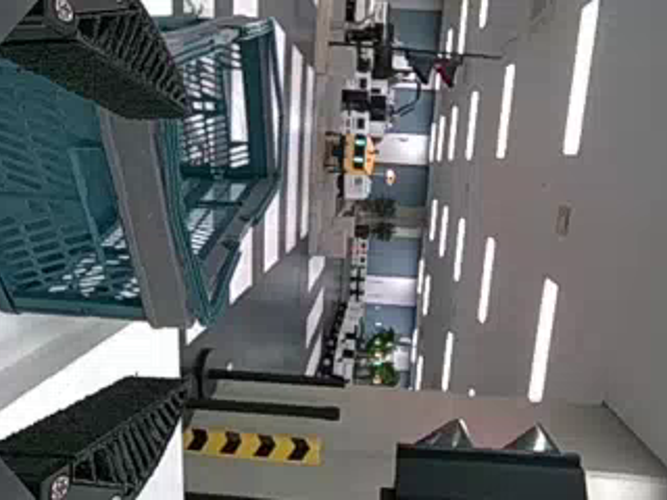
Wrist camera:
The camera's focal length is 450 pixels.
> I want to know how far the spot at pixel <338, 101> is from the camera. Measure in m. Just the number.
8.334
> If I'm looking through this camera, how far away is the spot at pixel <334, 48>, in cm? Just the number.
620.2
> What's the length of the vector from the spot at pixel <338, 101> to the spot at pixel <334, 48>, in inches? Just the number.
84.0
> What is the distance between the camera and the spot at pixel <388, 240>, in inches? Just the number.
432.0
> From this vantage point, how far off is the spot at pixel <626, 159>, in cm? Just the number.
297.2
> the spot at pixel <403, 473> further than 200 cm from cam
No.
